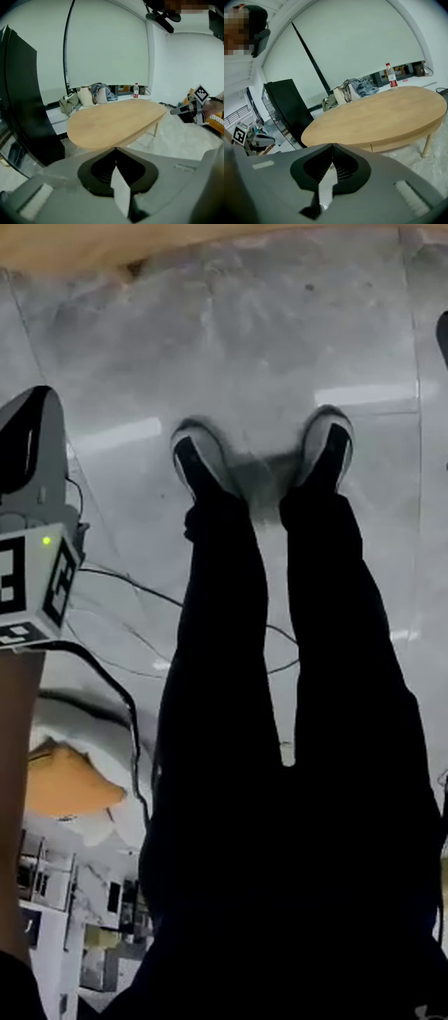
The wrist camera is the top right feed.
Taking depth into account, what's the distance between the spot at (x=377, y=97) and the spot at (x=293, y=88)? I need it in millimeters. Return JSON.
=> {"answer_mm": 941}
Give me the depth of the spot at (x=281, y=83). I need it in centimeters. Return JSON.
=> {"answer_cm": 59.1}
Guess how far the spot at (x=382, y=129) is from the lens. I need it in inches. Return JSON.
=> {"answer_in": 8.6}
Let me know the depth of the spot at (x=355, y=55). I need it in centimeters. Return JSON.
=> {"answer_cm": 73.6}
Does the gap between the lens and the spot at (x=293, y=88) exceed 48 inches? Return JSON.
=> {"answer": false}
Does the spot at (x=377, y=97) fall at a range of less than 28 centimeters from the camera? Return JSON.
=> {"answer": false}
